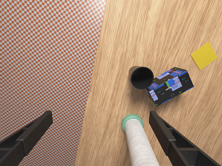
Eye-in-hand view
How far does the hand need to go straight ahead to be even with the box near (169,85)? Reply in plain English. The remaining forward travel before the fingers are even with the box near (169,85) is 26.1cm.
Teleop check — nudging the hand 65cm forward, would it still be short of the cup near (140,77)? (yes/no) No
What lateral offset do the fingertips have to make up to be aligned with the cup near (140,77)? Reply in plain English. The side-to-side move that centers the gripper on the cup near (140,77) is 12.2cm to the right.
How far apart sideways are the gripper tips and the box near (169,85), and in what direction? Reply in plain English. With respect to the gripper tips, the lateral displacement of the box near (169,85) is 20.2cm to the right.
